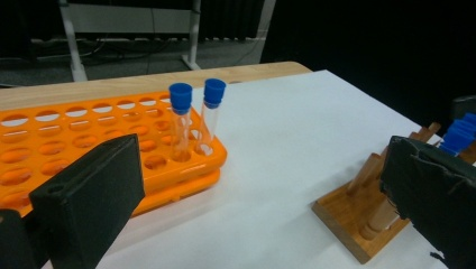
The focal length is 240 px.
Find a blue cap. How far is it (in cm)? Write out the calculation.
Location: (179, 89)
Endpoints: (180, 83), (180, 113)
Size in the image = 113 − 83 = 30 px
Real size ≈ 2.2 cm
Distance = focal length × real size / size in the image = 240 × 2.2 / 30 = 17.6 cm
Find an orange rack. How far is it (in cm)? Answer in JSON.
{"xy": [49, 133], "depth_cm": 20.6}
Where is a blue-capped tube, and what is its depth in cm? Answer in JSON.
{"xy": [216, 86], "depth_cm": 18.8}
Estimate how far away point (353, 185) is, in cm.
25.8
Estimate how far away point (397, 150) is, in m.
0.079
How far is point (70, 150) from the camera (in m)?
0.195
